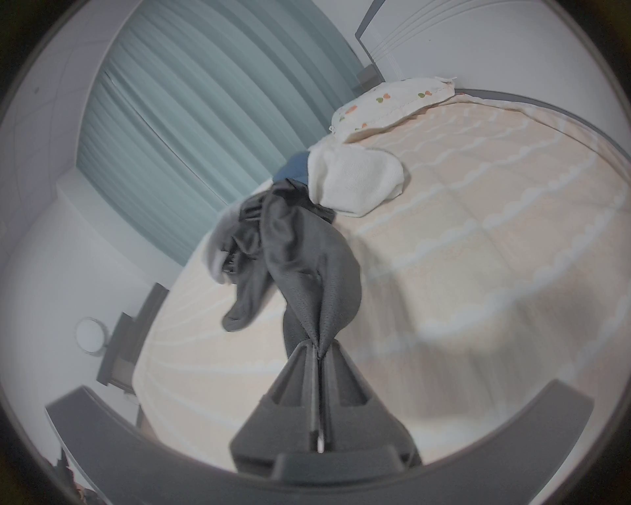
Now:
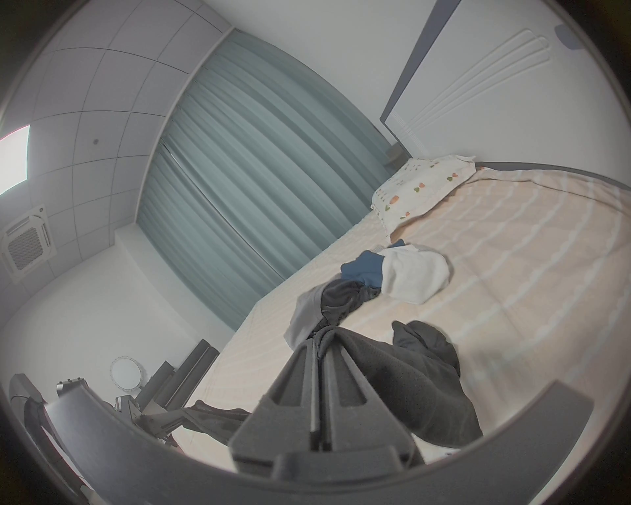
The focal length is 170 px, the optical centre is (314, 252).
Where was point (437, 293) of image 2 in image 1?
[385, 203]
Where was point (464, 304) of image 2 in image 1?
[422, 216]
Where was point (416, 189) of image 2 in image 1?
[379, 100]
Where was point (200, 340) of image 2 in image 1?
[154, 284]
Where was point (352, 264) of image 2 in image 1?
[282, 170]
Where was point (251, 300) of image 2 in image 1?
[201, 235]
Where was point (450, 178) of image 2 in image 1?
[422, 94]
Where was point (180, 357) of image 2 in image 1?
[137, 306]
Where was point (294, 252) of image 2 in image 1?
[243, 179]
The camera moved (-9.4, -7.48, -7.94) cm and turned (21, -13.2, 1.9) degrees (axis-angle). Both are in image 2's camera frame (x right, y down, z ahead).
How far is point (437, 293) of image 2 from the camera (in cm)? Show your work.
In image 1: (385, 203)
Lens distortion: too large to triangulate
Depth ≈ 29.3 cm
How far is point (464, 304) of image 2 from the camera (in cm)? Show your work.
In image 1: (422, 216)
Lens distortion: too large to triangulate
Depth ≈ 22.7 cm
